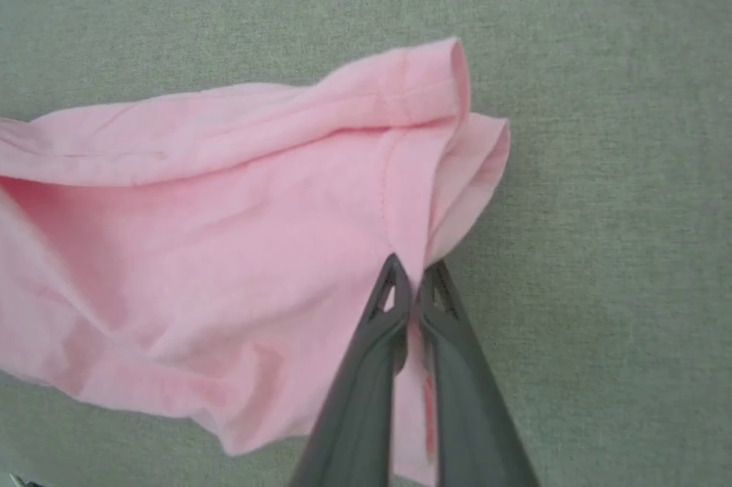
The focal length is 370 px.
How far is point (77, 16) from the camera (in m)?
0.217
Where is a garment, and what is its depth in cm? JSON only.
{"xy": [200, 247], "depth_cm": 15.5}
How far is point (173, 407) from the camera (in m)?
0.153
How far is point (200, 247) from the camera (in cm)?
15.5
